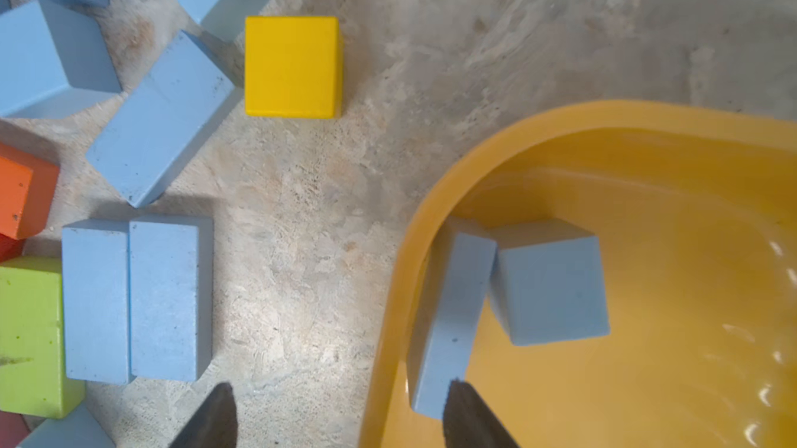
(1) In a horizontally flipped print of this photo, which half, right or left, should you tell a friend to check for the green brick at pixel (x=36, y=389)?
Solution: right
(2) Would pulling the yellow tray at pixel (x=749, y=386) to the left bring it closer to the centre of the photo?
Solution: yes
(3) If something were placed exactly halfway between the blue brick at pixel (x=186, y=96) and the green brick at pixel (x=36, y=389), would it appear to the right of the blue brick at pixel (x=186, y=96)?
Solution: no
